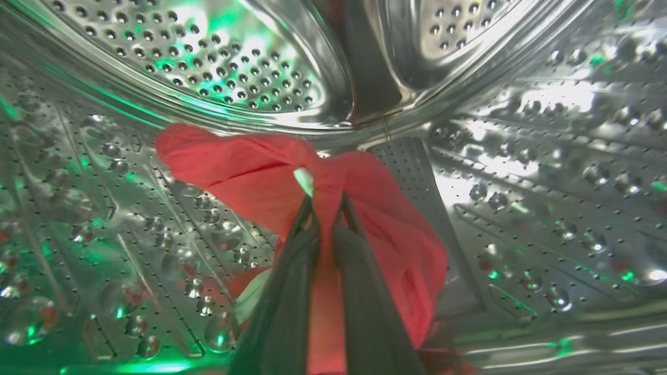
1. Distance from the surface at (292,53) to the surface at (232,26)?
A: 12.7 cm
B: 6.6 cm
B: 6.6 cm
2. Camera-to-surface at (404,133) range?
A: 34.2 cm
B: 19.8 cm
A: 34.2 cm
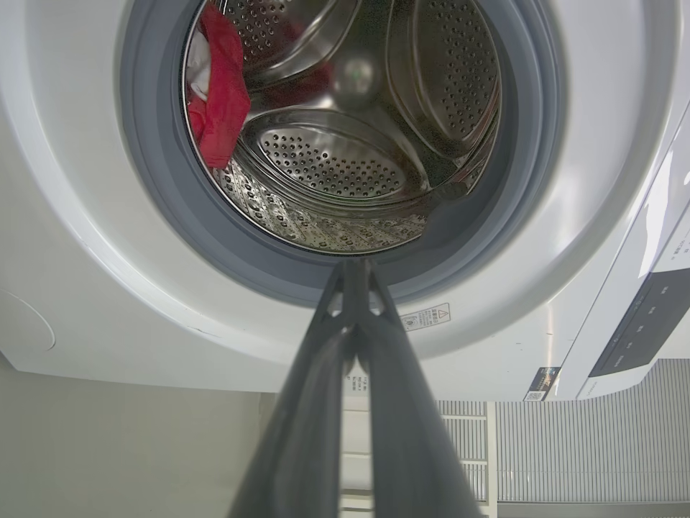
3. Distance from the surface at (67,32) to the surface at (197,280)?
A: 23.5 cm
B: 148.2 cm
C: 80.2 cm
D: 43.5 cm
A: 23.5 cm
4. Camera-to-surface at (135,378) range?
A: 130.5 cm
B: 219.0 cm
C: 77.8 cm
D: 46.3 cm
D: 46.3 cm
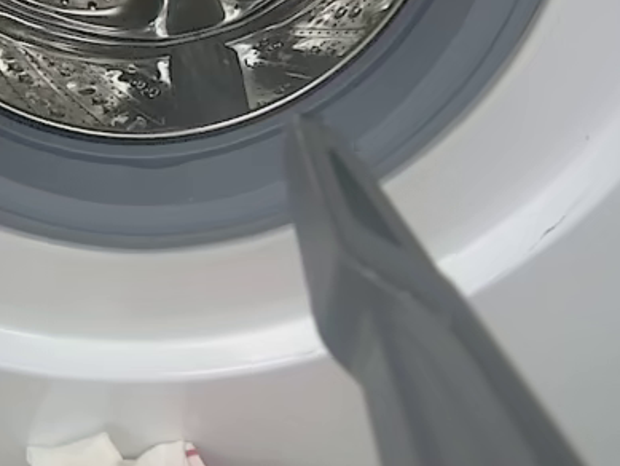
5. Distance from the surface at (294,415) to the surface at (21,123)?
A: 14.1 cm
B: 23.8 cm
B: 23.8 cm
6. Camera-to-surface at (198,32) range?
A: 150.1 cm
B: 75.6 cm
B: 75.6 cm
